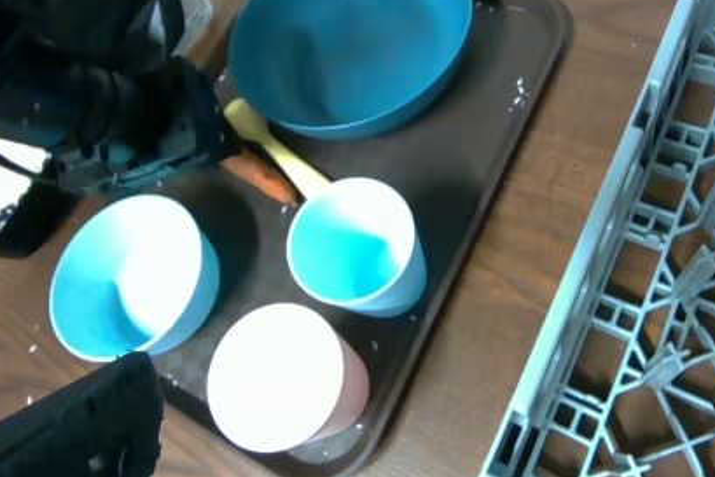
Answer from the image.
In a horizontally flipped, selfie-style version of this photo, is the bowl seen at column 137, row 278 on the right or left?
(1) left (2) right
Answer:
(2) right
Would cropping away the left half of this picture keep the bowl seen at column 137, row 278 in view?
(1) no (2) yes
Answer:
(1) no
